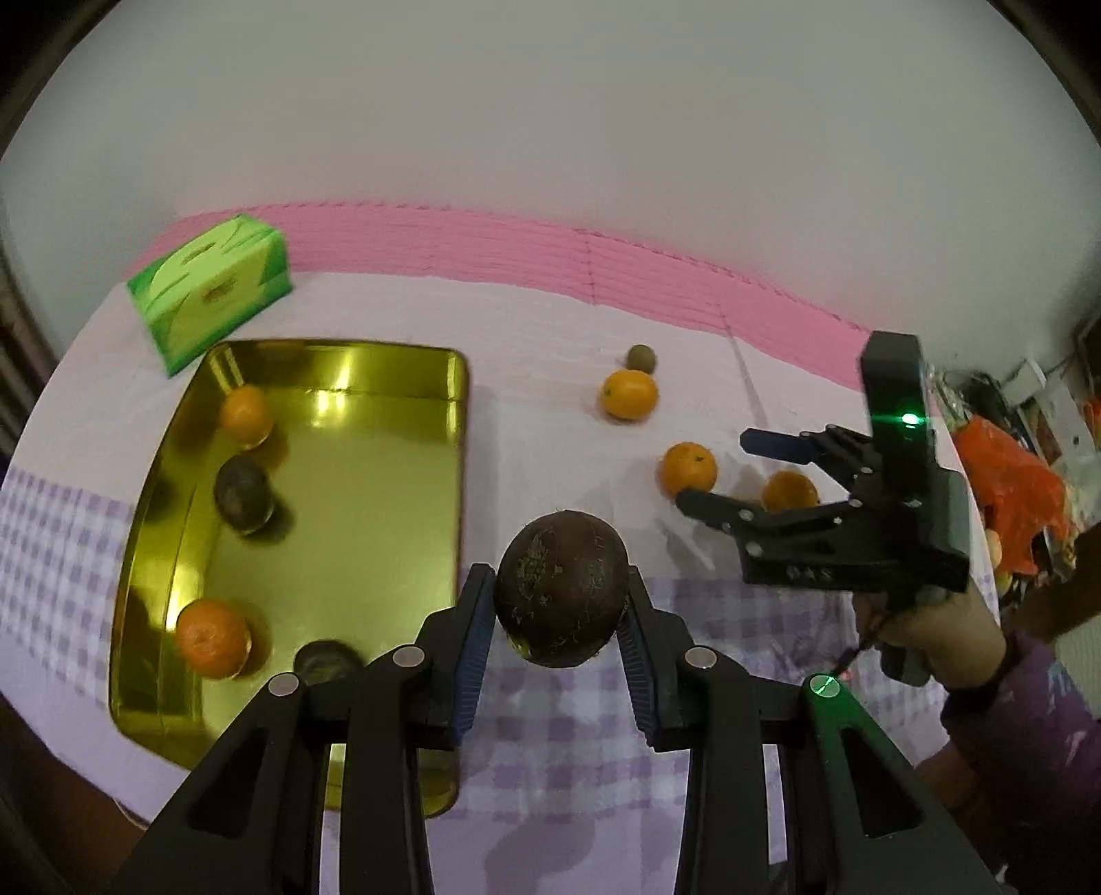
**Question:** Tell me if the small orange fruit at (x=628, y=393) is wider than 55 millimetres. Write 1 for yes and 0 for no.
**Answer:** 0

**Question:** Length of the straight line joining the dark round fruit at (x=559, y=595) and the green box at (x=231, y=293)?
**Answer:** Approx. 329 millimetres.

